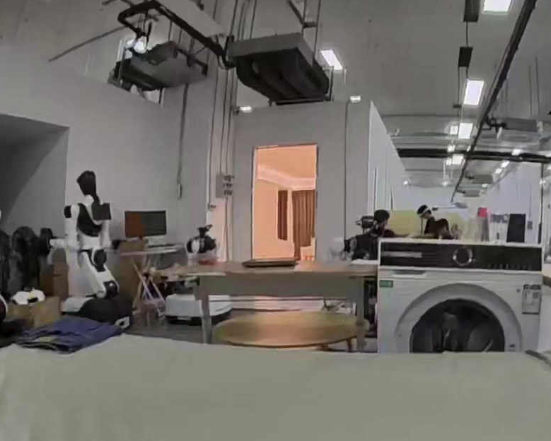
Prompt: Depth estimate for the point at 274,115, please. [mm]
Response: Roughly 6870 millimeters

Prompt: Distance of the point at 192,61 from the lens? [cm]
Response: Roughly 603.2 centimeters

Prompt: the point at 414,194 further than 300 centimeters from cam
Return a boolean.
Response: True

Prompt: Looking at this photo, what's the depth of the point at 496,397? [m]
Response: Roughly 0.565 meters

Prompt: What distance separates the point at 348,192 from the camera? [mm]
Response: Roughly 6394 millimeters

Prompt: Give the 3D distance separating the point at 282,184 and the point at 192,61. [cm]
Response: Roughly 265.5 centimeters

